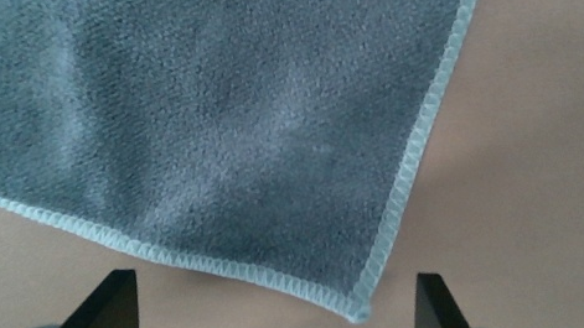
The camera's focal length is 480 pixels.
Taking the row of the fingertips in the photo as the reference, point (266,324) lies below it.
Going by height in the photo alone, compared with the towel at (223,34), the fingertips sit lower.
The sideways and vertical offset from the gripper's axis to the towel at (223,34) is 17 millimetres left and 84 millimetres up.
